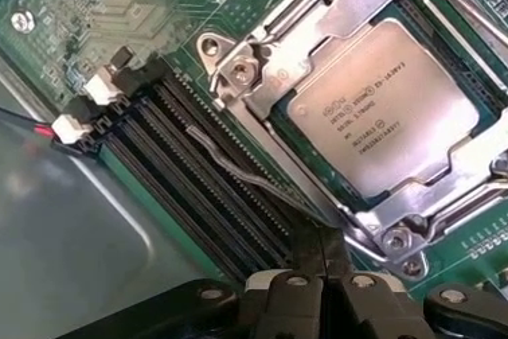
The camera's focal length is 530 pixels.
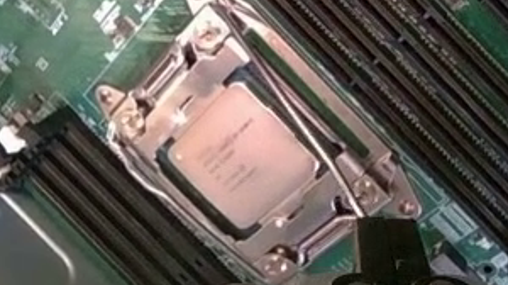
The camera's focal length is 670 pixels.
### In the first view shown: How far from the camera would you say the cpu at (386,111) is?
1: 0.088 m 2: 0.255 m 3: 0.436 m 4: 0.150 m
4

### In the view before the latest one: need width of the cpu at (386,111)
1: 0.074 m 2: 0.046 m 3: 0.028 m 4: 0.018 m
2

